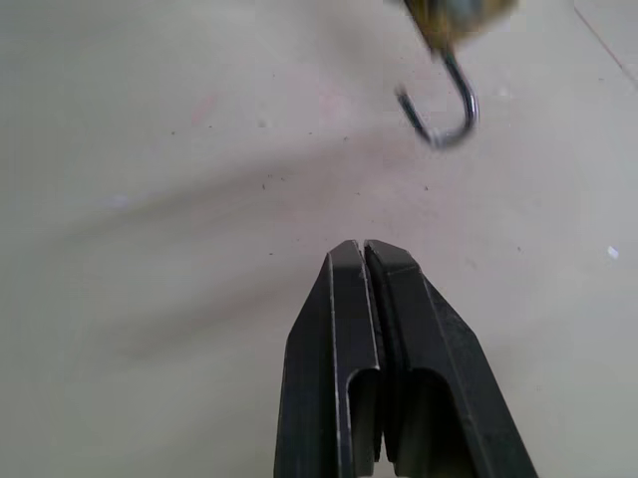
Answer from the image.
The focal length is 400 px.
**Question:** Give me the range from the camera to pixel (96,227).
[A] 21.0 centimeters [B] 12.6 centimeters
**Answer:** B

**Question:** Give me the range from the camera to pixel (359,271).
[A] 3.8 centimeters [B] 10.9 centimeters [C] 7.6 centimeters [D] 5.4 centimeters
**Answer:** C

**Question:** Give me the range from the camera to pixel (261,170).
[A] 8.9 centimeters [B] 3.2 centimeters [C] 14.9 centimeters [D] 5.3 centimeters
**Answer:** C

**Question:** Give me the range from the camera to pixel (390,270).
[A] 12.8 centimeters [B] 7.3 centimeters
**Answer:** B

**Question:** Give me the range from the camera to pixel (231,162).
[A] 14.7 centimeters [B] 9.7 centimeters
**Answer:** A

